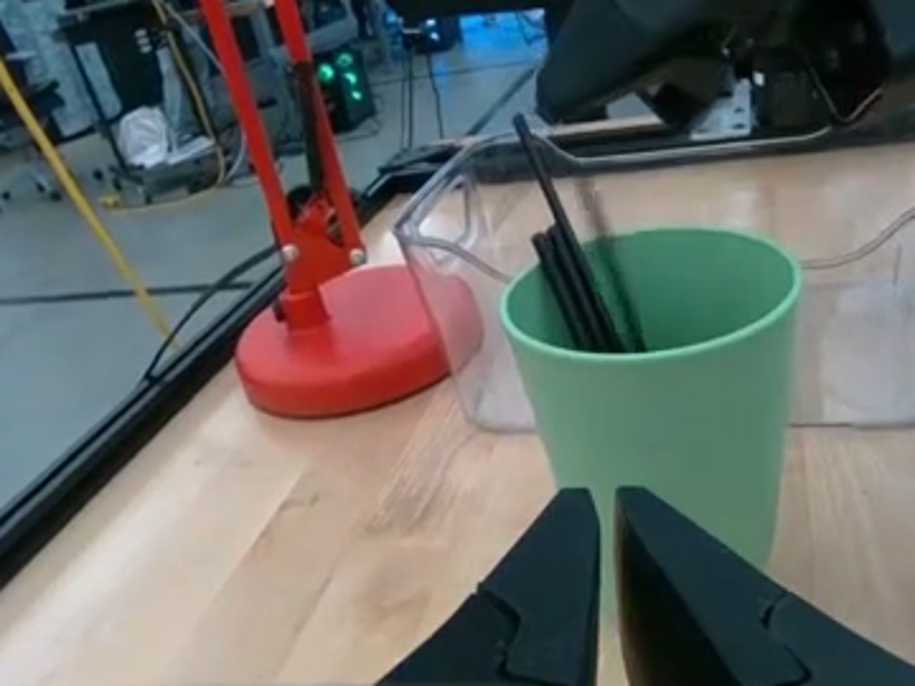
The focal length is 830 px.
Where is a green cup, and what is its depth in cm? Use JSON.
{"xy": [654, 377], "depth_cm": 20.7}
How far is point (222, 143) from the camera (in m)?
4.345
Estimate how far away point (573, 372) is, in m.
0.218
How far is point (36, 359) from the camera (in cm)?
281.7
